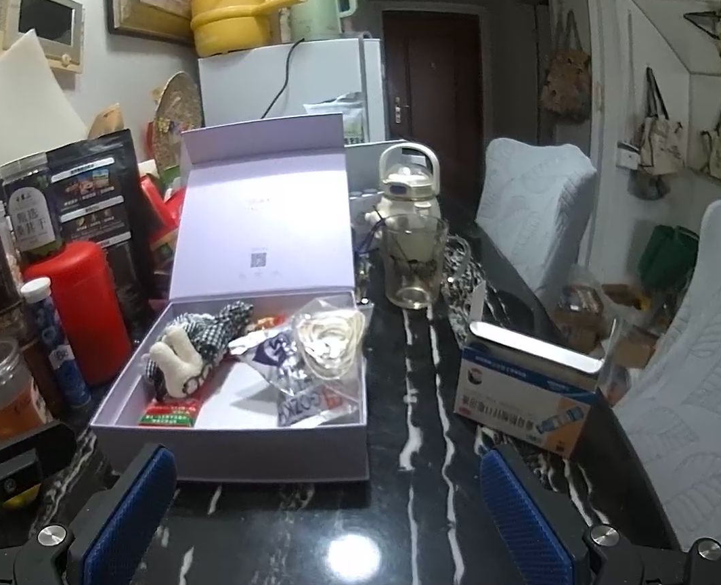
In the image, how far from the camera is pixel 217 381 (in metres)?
0.41

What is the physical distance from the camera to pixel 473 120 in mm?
3665

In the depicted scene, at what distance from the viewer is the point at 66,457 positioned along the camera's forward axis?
11.8 centimetres

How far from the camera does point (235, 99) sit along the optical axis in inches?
40.99

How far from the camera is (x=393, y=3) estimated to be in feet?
10.52

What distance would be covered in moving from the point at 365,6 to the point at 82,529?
13.683ft

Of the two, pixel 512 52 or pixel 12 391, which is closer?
pixel 12 391

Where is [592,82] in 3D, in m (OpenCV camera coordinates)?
(1.141, -1.043, 1.619)

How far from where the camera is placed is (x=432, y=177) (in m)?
0.62

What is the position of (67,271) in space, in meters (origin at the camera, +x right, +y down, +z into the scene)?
(-0.298, -0.028, 0.351)

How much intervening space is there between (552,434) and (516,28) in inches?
141.01

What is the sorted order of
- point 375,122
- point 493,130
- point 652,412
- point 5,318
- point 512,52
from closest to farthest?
1. point 5,318
2. point 652,412
3. point 375,122
4. point 512,52
5. point 493,130

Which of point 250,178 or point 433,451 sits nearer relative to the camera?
point 433,451

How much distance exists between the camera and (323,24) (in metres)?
0.98

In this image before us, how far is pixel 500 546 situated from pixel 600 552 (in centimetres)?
21.1

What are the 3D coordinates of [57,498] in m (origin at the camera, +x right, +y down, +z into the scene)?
(-0.259, 0.173, 0.255)

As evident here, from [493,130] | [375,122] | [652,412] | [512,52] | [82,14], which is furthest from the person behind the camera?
[493,130]

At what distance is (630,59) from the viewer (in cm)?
146.6

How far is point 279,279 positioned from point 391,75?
3722mm

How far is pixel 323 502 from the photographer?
10.95 inches

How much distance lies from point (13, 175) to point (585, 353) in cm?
199.6

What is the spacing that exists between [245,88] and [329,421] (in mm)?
1016

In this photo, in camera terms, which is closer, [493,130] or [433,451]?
[433,451]
